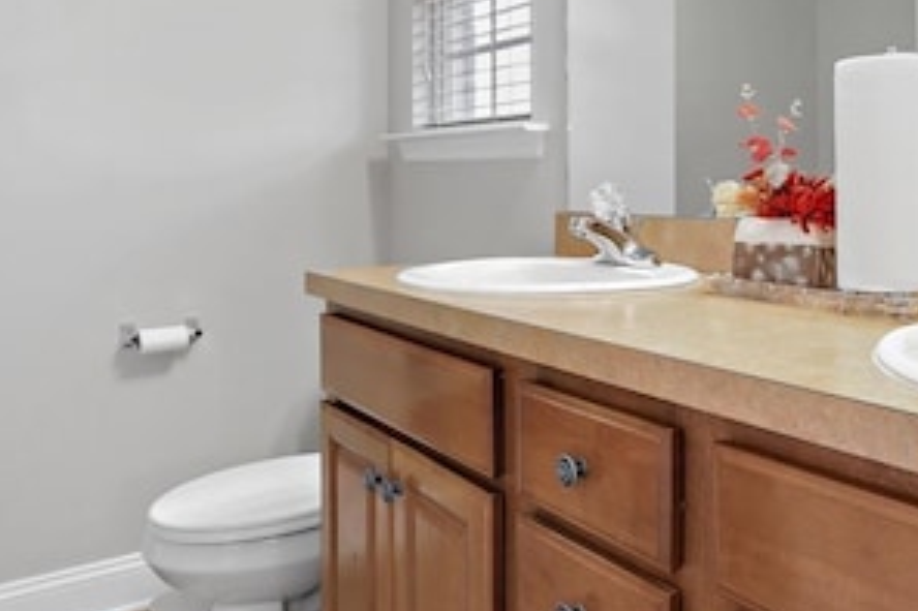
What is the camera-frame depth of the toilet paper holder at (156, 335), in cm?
223.4
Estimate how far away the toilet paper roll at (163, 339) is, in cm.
222.6
